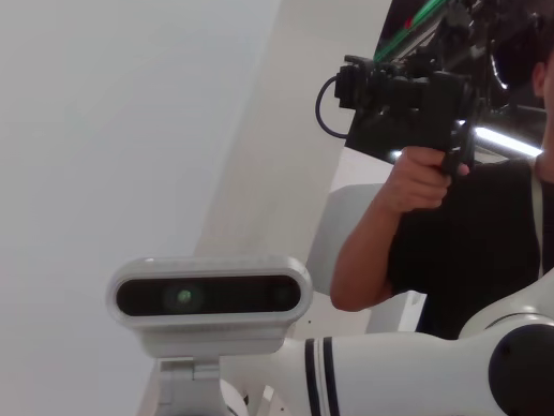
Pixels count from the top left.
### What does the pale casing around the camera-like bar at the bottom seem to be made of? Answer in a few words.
Metal or hard plastic.

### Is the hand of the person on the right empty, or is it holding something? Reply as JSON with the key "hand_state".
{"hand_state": "holding something"}

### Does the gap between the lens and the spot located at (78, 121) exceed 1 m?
No

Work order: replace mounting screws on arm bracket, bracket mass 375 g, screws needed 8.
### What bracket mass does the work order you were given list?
The work order lists a bracket mass of 375 g.

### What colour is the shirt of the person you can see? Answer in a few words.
Black.

